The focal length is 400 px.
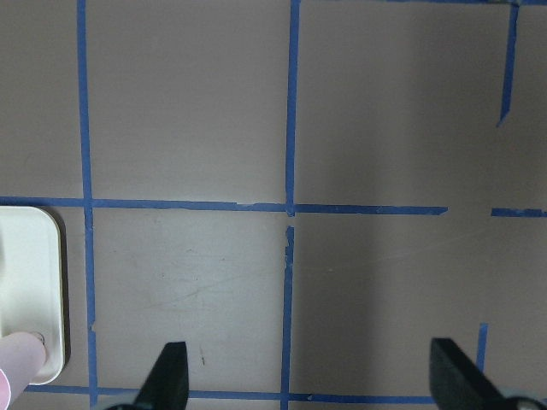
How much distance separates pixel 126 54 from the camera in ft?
1.476

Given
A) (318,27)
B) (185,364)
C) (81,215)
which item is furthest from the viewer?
(81,215)

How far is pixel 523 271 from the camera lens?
477 millimetres

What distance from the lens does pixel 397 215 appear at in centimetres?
47.0

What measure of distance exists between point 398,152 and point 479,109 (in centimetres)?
10.3

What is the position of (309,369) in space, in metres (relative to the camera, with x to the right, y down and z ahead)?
(0.042, 0.203, 0.495)

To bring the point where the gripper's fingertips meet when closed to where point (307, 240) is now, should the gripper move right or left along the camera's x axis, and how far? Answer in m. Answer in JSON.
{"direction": "right", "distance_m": 0.025}

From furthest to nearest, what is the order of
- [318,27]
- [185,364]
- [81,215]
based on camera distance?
1. [81,215]
2. [318,27]
3. [185,364]

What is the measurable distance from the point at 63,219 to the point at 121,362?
192 millimetres

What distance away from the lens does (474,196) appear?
1.531ft

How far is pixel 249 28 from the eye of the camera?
1.461ft

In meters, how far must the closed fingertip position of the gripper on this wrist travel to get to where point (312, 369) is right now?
0.366

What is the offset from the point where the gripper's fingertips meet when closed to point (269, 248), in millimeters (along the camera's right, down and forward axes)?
(-20, -6, 316)

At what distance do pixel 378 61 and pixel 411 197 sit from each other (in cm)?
16.2

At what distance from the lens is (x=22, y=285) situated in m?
0.481

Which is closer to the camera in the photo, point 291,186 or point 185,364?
point 185,364

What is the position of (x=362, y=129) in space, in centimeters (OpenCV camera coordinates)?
(10.0, -8.9, 45.8)

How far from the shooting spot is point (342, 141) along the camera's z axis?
46.0 cm

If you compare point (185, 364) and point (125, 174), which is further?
point (125, 174)

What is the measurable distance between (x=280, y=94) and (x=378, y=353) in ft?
1.101

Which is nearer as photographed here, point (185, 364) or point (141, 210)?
point (185, 364)

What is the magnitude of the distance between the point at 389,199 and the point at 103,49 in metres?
0.371

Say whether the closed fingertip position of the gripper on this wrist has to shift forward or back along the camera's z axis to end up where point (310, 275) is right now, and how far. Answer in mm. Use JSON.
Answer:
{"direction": "forward", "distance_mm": 320}

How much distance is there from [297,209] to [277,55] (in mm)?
177

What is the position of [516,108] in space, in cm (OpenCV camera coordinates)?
(27.6, -11.2, 45.4)

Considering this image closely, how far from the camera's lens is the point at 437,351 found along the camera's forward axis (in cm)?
13.9

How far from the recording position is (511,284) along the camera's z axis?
1.573ft
